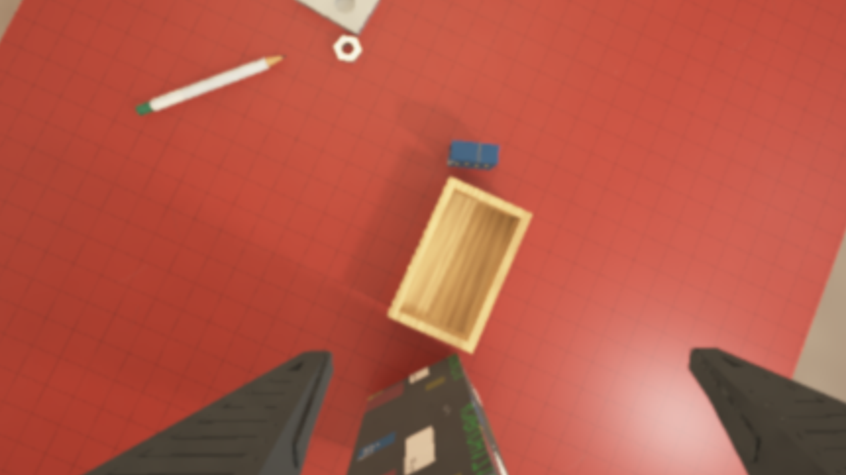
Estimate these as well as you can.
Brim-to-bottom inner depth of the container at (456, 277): 35 mm
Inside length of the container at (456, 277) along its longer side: 105 mm
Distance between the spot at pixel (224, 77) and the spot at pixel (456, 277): 254 mm
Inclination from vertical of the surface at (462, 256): 90 deg
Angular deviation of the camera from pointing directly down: 1 deg
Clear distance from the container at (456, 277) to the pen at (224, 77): 172 mm
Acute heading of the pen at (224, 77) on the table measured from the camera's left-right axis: 22 deg
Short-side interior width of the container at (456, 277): 59 mm
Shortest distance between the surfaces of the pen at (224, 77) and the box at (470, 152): 158 mm
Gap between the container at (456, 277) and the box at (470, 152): 13 mm
